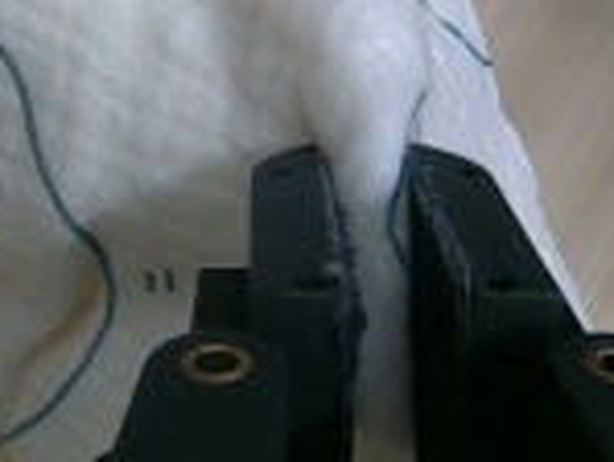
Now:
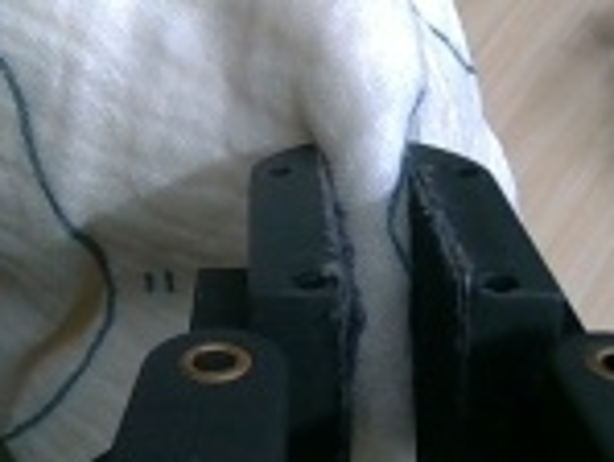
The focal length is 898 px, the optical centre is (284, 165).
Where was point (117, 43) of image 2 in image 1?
moved
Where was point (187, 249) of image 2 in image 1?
moved
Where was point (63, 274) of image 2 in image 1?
moved
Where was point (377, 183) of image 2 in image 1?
moved
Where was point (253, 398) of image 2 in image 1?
on the gripper
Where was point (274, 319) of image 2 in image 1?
on the gripper
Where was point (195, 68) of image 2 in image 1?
moved
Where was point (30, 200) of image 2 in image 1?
moved
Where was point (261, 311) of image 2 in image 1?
on the gripper
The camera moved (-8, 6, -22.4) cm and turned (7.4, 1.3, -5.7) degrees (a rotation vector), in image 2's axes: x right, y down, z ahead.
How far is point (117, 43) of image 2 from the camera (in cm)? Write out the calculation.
Match in image 1: it moved, so can't triangulate
Estimated depth ≈ 11.6 cm
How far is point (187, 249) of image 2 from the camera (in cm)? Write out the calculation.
Match in image 1: it moved, so can't triangulate
Estimated depth ≈ 12.3 cm
